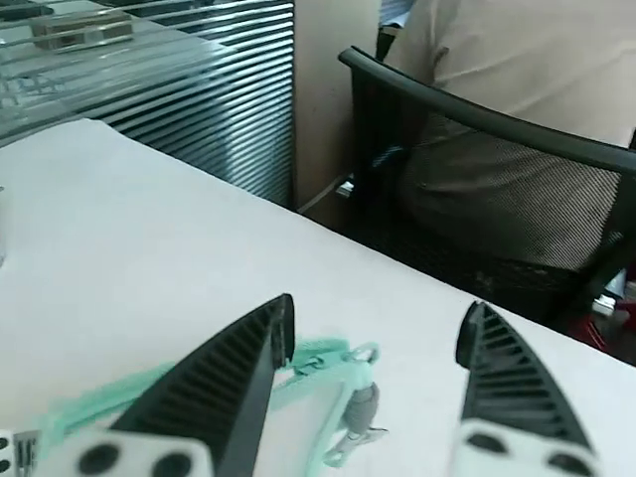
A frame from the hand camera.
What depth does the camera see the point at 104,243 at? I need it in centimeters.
Around 51.8cm.
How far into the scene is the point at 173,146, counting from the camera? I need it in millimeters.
It's 997mm away.
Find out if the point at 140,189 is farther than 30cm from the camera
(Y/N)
Y
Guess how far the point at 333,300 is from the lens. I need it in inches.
I'd say 19.5in.
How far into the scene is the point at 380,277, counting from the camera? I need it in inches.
Depth: 21.0in.
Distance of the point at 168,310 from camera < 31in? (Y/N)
Y
